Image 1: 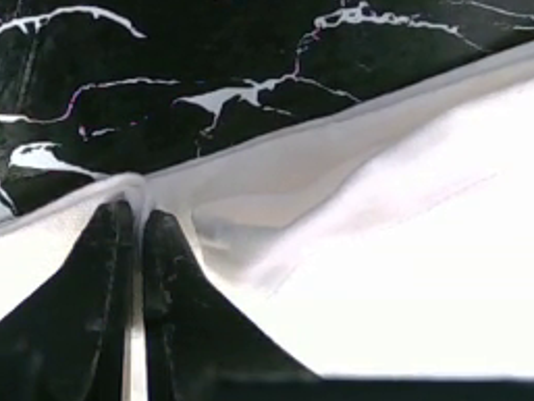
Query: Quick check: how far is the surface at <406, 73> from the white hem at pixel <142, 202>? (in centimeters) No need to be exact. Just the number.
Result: 5
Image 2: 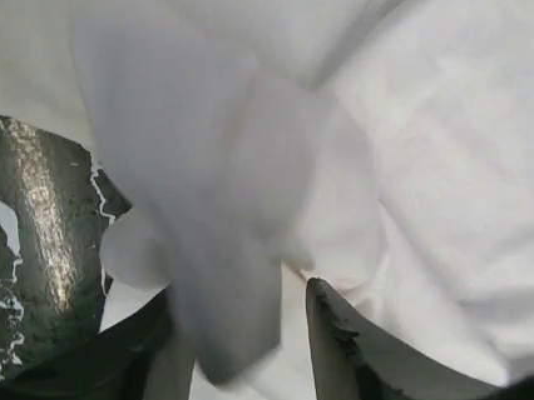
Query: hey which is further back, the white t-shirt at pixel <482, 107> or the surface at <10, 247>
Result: white t-shirt at pixel <482, 107>
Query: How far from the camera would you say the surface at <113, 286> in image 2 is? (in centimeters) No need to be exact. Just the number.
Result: 23
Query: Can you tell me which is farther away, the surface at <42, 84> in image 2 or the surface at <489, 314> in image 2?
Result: surface at <489, 314> in image 2
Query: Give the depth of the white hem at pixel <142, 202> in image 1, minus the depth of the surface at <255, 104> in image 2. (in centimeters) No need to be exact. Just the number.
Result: -4
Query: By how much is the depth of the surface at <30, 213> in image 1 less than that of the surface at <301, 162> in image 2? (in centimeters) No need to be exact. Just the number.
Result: 4
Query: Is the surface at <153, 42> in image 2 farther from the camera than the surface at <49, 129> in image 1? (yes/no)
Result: yes
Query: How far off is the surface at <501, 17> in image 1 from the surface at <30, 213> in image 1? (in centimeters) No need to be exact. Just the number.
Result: 9
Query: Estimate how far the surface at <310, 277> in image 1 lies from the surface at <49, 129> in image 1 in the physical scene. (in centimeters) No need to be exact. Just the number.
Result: 6
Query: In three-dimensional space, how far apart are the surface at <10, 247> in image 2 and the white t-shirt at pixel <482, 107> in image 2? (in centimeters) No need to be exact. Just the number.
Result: 23
